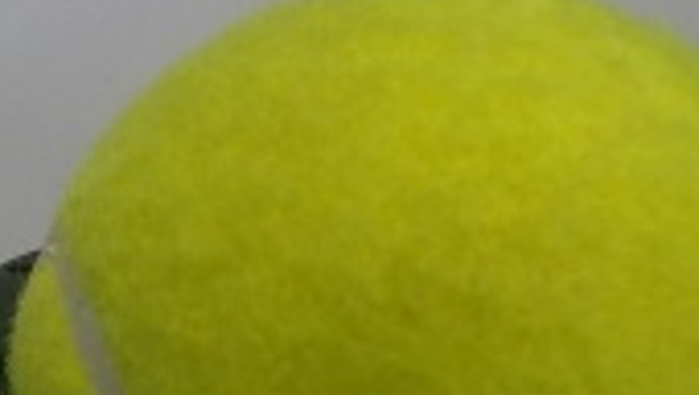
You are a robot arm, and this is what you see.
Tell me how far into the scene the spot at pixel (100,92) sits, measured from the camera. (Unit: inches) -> 10.0 in.
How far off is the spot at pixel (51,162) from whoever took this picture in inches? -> 9.4 in.
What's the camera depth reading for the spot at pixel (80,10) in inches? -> 10.4 in.
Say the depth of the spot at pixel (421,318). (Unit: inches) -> 2.1 in.
